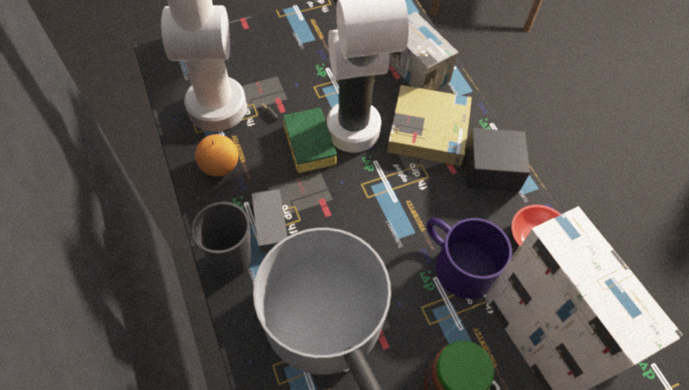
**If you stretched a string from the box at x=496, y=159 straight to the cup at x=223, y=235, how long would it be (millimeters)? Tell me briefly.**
Estimated: 422 mm.

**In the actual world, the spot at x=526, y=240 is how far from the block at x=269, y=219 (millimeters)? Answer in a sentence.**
It comes to 368 mm.

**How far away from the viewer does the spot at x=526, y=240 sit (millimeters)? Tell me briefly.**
Around 617 mm.

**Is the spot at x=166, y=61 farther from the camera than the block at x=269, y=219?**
Yep.

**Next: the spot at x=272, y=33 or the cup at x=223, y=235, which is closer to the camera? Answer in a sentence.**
That would be the cup at x=223, y=235.

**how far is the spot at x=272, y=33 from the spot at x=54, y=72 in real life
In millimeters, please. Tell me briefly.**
About 382 mm apart.

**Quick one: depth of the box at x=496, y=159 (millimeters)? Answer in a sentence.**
It's 835 mm away.

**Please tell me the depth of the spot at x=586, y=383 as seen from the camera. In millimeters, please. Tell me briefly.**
615 mm.

